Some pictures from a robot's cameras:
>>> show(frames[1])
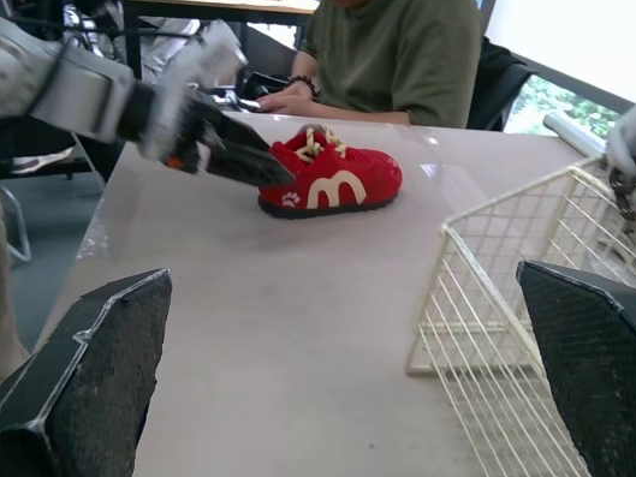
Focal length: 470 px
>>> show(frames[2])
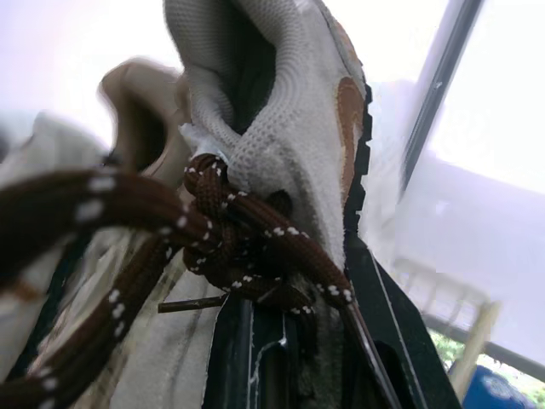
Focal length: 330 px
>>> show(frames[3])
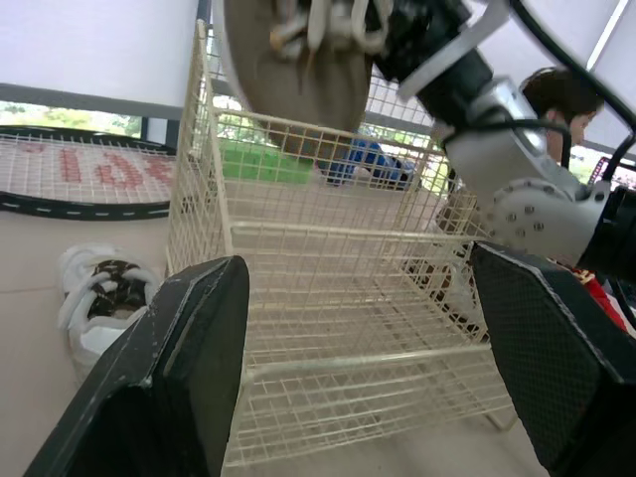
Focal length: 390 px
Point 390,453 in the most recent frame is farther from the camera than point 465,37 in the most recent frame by 39 mm.
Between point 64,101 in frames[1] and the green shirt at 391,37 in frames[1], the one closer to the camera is point 64,101 in frames[1].
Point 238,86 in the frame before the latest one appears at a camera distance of 90 mm.
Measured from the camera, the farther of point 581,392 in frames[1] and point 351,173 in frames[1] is point 351,173 in frames[1].
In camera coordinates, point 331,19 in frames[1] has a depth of 993 mm.
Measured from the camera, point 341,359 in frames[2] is 66 mm away.
